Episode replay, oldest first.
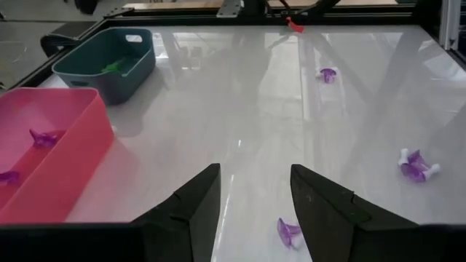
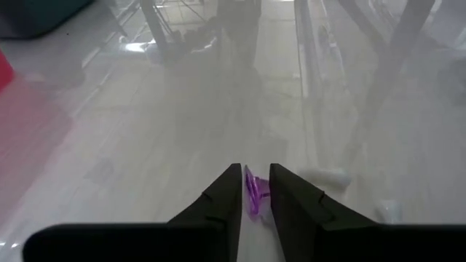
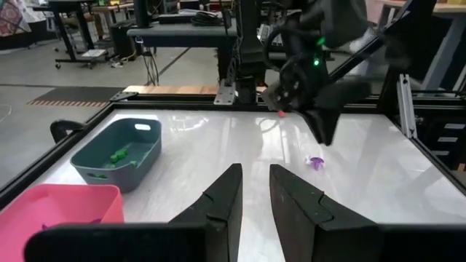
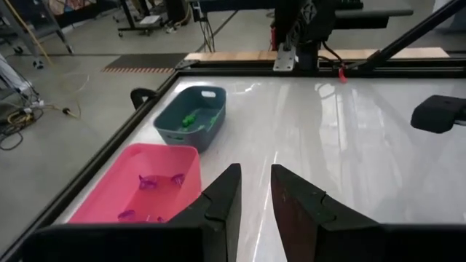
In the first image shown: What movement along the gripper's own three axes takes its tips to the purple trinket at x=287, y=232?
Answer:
37 mm right; 102 mm down; 73 mm forward.
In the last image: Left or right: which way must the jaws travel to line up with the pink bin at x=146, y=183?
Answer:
Left.
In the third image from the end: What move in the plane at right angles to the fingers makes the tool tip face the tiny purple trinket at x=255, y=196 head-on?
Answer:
1 mm left; 10 mm down.
